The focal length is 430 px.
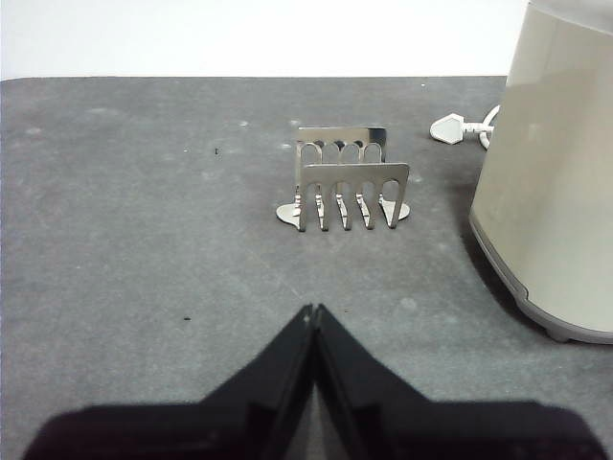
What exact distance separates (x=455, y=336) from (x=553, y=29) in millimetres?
177

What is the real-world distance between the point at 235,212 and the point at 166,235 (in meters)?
0.060

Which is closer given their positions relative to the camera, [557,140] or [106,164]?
[557,140]

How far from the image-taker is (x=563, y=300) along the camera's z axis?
0.242 m

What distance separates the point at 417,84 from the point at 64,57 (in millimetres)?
539

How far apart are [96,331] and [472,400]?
0.709 feet

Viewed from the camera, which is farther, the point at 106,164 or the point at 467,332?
the point at 106,164

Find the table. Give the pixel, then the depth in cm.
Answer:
[145, 241], 33.2 cm

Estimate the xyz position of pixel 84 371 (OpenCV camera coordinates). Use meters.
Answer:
(-0.123, 0.076, 0.236)

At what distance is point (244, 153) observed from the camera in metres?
0.463

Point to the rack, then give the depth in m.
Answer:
[343,179], 0.319 m

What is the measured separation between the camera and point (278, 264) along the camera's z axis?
0.314m

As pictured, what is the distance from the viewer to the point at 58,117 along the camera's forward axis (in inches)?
20.99

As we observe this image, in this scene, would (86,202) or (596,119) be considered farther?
(86,202)

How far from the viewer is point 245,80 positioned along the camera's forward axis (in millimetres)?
679

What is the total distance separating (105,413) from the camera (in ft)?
0.186

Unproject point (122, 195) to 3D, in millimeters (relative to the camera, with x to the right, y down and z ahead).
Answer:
(-169, -31, 386)

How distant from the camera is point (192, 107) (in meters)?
0.572

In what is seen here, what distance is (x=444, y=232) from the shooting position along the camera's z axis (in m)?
0.357
